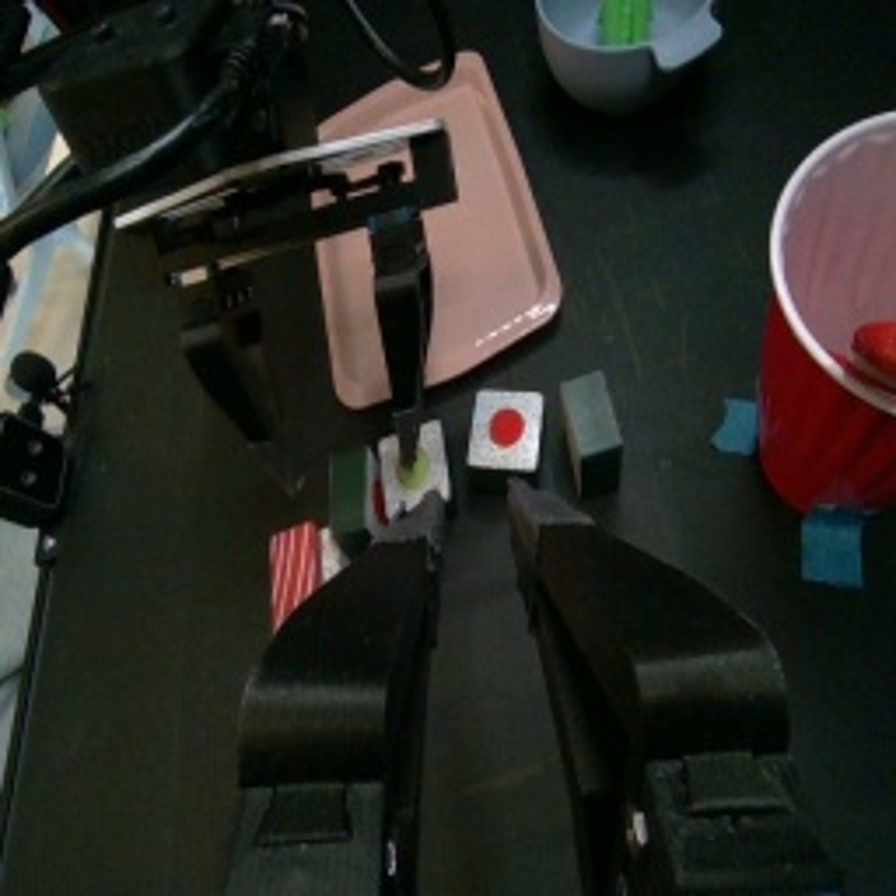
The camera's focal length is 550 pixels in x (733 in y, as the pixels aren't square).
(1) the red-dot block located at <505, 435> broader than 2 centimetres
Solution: yes
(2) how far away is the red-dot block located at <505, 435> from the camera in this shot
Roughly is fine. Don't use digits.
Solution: thirty centimetres
